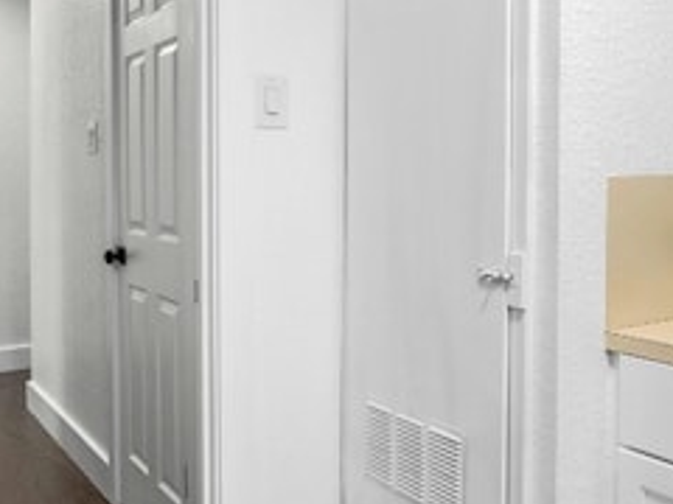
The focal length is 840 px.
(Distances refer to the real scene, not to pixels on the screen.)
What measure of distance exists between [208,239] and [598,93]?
965 mm

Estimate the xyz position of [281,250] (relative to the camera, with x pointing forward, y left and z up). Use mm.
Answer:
(2097, 122, 7)

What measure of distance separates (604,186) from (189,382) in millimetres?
1442

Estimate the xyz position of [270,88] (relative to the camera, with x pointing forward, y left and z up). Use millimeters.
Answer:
(2039, 148, 397)

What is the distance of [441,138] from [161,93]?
129 cm

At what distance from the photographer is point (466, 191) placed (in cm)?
172

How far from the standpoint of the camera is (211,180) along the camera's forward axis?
2.01m

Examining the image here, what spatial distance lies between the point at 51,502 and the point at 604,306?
2.47 m

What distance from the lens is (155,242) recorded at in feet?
9.32

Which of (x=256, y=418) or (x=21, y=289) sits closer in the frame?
(x=256, y=418)

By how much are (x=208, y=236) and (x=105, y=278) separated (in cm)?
145

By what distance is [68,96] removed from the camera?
3.81m

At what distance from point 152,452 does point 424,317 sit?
1.38 metres

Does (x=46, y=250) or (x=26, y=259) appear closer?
(x=46, y=250)

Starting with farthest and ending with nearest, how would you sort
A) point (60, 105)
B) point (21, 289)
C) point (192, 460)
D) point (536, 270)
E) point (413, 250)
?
1. point (21, 289)
2. point (60, 105)
3. point (192, 460)
4. point (413, 250)
5. point (536, 270)

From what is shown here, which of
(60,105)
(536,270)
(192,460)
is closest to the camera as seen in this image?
(536,270)

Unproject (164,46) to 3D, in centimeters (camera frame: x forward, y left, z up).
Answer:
(273, 53, 66)

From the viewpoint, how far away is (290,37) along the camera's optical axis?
206 centimetres

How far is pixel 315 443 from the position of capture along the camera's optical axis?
218 centimetres

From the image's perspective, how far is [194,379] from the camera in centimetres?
248

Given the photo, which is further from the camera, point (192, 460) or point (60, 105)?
point (60, 105)

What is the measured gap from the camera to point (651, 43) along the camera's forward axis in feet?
5.30

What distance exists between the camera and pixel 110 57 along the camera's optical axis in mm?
3223
